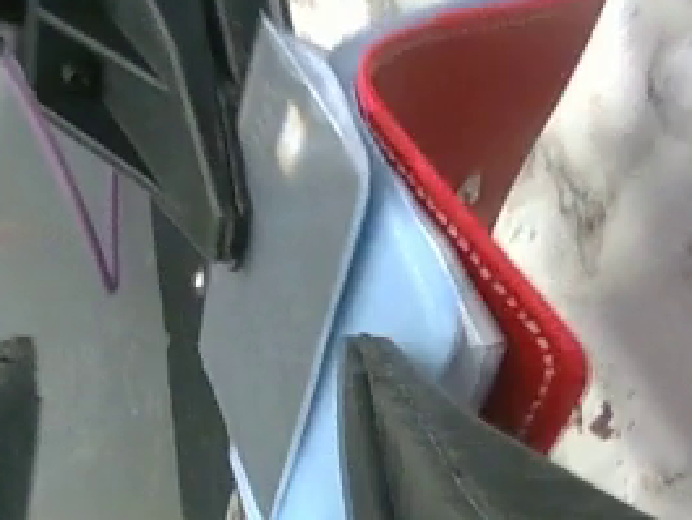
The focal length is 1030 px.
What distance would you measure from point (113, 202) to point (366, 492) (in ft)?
1.72

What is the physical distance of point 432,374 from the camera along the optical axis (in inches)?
5.46

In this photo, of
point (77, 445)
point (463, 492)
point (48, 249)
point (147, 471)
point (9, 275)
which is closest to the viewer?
point (463, 492)

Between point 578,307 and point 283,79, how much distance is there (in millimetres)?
152

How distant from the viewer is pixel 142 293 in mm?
575

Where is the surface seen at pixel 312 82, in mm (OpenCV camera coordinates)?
(-6, -30, 173)

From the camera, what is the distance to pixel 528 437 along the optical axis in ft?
0.46

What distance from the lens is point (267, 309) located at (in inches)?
7.58

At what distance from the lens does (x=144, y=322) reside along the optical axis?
564 mm

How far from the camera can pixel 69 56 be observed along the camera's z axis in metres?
0.23

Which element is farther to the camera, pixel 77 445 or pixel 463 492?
pixel 77 445

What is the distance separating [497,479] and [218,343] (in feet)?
0.44

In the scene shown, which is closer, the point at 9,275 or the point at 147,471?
the point at 147,471

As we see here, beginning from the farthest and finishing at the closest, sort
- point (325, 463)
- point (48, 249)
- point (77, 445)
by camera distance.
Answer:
point (48, 249), point (77, 445), point (325, 463)

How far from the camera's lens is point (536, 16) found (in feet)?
0.64

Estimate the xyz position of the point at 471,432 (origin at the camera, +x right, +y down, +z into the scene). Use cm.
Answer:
(1.2, 1.7, 10.5)

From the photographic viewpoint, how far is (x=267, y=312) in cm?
19.3

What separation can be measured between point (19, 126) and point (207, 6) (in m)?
0.71

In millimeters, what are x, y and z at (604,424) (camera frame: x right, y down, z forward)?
(70, 45, 289)

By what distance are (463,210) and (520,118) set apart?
0.233 ft

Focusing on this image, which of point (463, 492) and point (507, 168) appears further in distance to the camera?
point (507, 168)

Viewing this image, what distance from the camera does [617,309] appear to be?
0.29 meters
